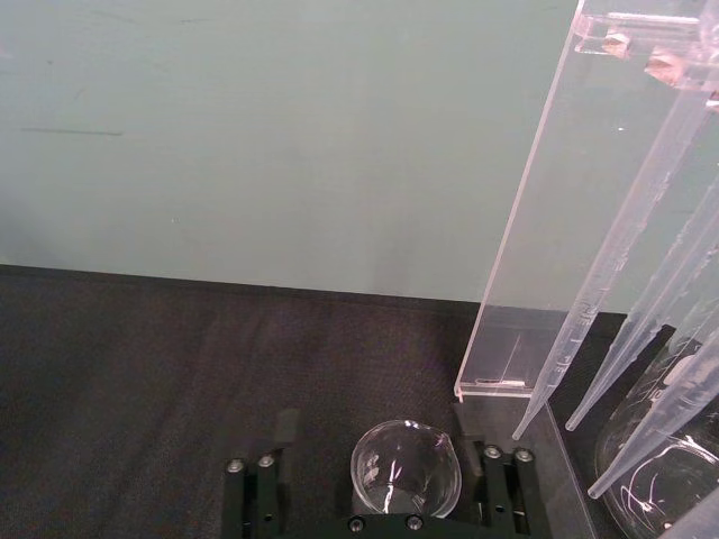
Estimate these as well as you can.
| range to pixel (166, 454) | 20 cm |
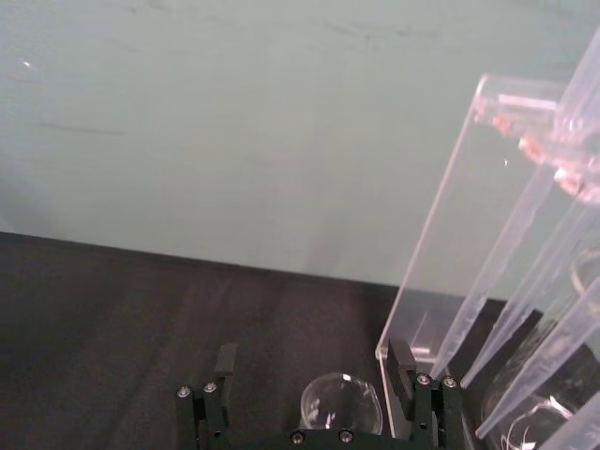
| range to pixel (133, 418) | 20 cm |
